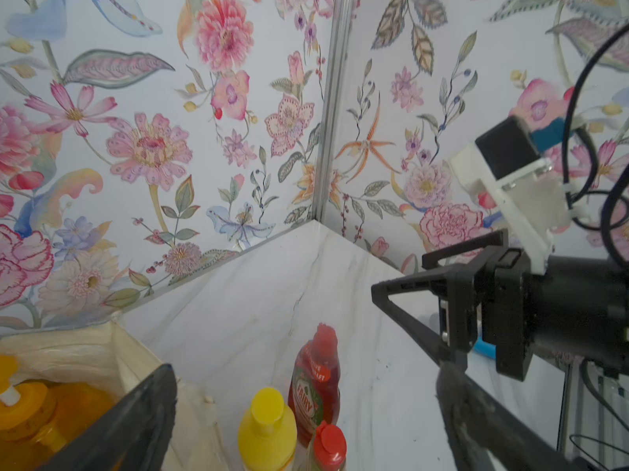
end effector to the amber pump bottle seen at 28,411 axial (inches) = 2.5
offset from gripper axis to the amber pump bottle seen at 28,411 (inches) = left: 8.8 / down: 5.1
